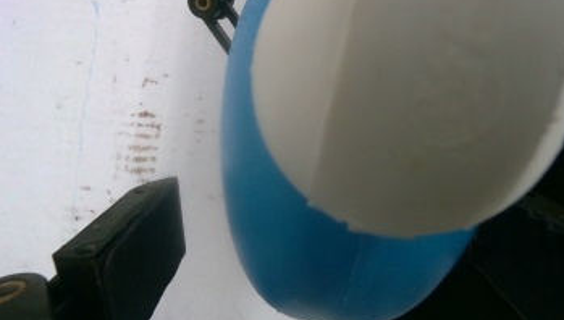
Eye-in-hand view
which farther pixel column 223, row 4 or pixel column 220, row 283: pixel column 220, row 283
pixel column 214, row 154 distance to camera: 35.3cm
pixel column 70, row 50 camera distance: 35.6cm
